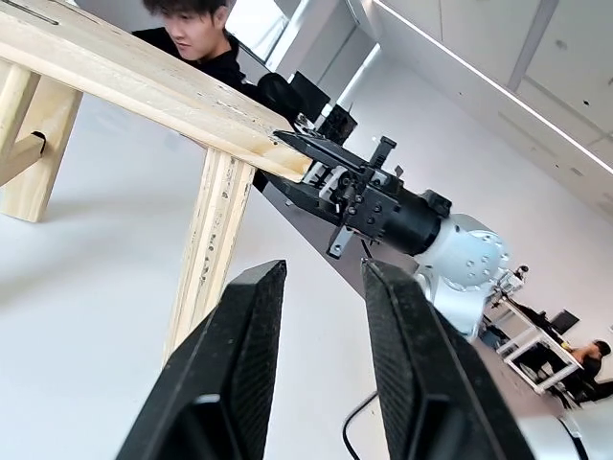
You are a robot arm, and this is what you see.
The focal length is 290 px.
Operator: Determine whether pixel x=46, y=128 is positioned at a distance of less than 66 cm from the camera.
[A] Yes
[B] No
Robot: [A] Yes
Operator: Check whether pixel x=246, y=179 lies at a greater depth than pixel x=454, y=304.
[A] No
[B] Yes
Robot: [A] No
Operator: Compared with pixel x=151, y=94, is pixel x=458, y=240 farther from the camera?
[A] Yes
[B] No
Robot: [A] Yes
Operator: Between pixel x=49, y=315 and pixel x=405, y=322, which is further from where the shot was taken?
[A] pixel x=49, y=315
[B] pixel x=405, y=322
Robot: [A] pixel x=49, y=315
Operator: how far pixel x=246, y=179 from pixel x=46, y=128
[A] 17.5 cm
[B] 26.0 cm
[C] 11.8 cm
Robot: [B] 26.0 cm
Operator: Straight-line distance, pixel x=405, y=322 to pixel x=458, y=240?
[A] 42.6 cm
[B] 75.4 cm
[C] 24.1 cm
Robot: [C] 24.1 cm
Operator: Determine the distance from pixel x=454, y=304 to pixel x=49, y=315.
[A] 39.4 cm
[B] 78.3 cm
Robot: [A] 39.4 cm
